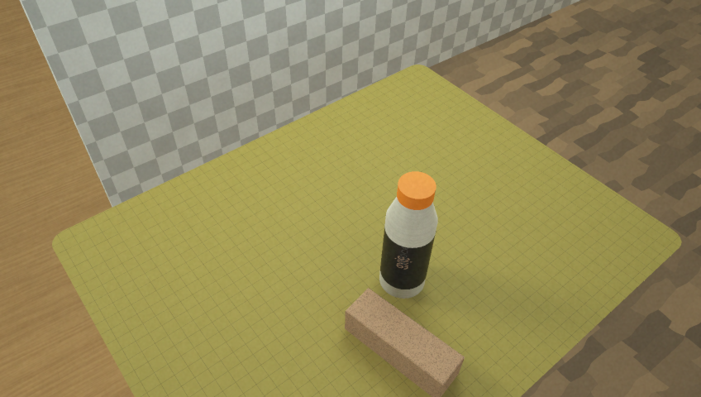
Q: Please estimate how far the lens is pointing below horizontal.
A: About 48 degrees.
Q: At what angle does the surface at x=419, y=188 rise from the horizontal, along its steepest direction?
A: About 0 degrees.
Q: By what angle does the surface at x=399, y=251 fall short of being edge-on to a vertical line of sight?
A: About 0 degrees.
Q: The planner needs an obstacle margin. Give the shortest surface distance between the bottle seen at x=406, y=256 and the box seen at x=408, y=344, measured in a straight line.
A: About 2.4 cm.
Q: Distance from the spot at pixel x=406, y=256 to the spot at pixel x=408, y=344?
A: About 7.2 cm.
